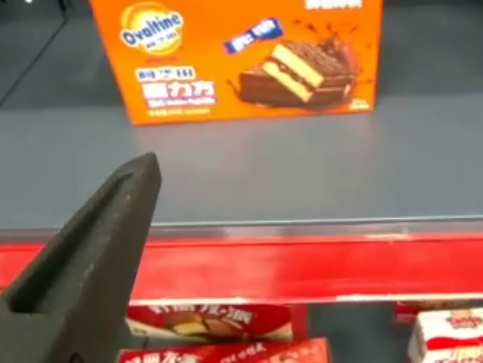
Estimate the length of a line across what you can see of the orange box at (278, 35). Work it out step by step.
Physical size ≈ 16.7 cm
Opposite edges: (103, 44), (378, 31)
Apparent size = √((378 - 103)² + (44 - 31)²) = 275 px
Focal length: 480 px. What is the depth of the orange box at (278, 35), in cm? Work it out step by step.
Distance = focal length × physical size / apparent size = 480 × 16.7 / 275 = 29.1 cm
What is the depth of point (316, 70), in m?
0.304
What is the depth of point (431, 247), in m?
0.256
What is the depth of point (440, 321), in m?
0.507
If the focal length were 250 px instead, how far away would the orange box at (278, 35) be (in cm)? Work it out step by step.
Distance = focal length × physical size / apparent size = 250 × 16.7 / 275 = 15.2 cm
